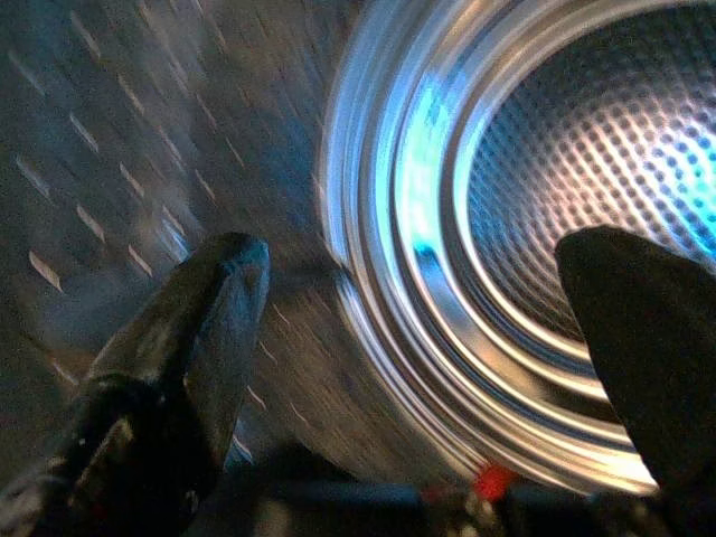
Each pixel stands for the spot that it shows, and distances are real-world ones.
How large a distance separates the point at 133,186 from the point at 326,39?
0.776 ft

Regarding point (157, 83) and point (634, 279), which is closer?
point (634, 279)

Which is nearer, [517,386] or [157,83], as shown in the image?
[157,83]

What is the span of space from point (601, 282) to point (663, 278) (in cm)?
1.6

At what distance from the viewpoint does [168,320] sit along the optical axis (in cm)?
6.3

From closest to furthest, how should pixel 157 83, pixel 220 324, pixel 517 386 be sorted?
pixel 220 324 < pixel 157 83 < pixel 517 386

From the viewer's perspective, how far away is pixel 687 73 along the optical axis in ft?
1.27

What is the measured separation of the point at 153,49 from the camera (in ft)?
1.21

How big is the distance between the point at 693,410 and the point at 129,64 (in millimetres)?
415

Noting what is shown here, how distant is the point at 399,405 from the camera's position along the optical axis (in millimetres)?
483

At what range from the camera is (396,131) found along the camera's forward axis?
1.598 ft

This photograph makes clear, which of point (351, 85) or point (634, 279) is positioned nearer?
point (634, 279)

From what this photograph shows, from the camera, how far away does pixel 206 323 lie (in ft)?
0.21

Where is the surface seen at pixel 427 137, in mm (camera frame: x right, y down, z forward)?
(74, -136, 487)

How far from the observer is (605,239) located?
0.279 feet

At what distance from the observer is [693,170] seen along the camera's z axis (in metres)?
0.40

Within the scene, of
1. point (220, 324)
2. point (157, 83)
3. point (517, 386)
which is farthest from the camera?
point (517, 386)

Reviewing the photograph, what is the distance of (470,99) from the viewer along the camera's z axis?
18.52 inches

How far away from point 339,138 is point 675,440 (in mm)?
453

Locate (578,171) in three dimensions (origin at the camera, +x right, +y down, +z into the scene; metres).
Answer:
(0.214, -0.090, 0.441)

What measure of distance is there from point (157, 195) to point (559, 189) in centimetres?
37.6

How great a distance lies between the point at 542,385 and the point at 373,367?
0.17 metres

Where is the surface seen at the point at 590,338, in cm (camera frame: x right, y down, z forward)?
(4.5, 1.5, 8.9)
